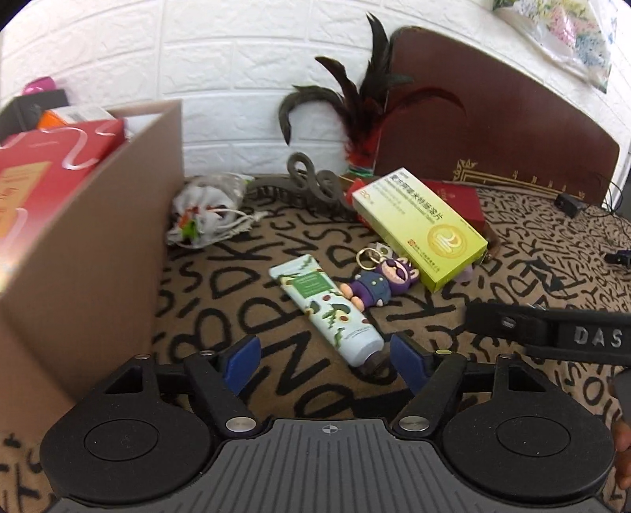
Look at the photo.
As the crow flies, the white drawstring pouch seen at (x=205, y=213) to the spot at (x=293, y=451) is 8.0 in.
The red box seen at (x=458, y=201) and the yellow-green box seen at (x=418, y=229) sit about 3.3 in from each other.
The red box seen at (x=458, y=201) appears at a camera distance of 11.3 in.
Measured point to point, the purple figure keychain seen at (x=375, y=286) and the green-and-white tube seen at (x=327, y=312) are 1.7 in apart.
In the comparison between the cardboard container seen at (x=99, y=245) and the yellow-green box seen at (x=418, y=229), the closer to the camera is the cardboard container.
From where the picture was taken, the green-and-white tube seen at (x=327, y=312) is about 7.4 in away.
In the comparison between the purple figure keychain seen at (x=375, y=286) and the spot at (x=476, y=66), the closer to the camera is the purple figure keychain seen at (x=375, y=286).
The z-distance from the camera to the letter-patterned cloth seen at (x=245, y=312) is 7.7 in.
